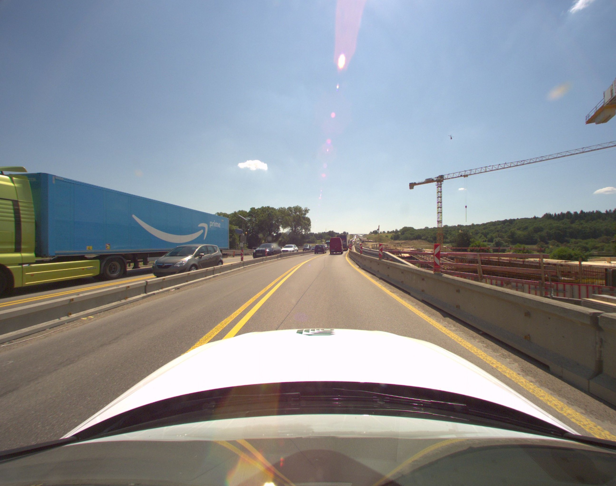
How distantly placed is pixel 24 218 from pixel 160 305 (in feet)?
19.6

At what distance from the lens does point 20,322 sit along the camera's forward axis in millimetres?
3887

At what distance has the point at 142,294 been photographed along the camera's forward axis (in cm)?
656

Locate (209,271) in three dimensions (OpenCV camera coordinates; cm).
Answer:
(-461, 135, 1039)

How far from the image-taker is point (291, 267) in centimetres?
1549

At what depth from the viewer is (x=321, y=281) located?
9.31 metres

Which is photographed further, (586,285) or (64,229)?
(586,285)

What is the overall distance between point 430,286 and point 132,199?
44.0 ft

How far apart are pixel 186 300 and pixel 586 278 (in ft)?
92.6

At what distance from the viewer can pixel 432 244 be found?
5523mm

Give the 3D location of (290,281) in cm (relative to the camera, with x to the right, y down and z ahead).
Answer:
(-88, 159, 926)

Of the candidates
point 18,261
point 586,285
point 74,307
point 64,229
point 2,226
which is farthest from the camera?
point 586,285

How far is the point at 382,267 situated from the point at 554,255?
80.4m

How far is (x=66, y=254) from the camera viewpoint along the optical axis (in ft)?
28.1

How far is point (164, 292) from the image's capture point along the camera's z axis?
24.1 feet

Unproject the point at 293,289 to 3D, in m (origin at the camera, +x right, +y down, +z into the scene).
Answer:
(-0.64, 1.58, 7.74)

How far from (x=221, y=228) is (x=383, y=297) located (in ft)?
56.0

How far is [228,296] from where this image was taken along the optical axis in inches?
267

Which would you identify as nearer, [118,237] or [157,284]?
[157,284]

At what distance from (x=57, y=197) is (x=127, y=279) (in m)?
4.02

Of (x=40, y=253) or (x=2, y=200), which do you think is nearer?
(x=2, y=200)

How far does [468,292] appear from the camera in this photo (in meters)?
4.30

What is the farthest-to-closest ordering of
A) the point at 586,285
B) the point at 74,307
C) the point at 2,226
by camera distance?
the point at 586,285, the point at 2,226, the point at 74,307
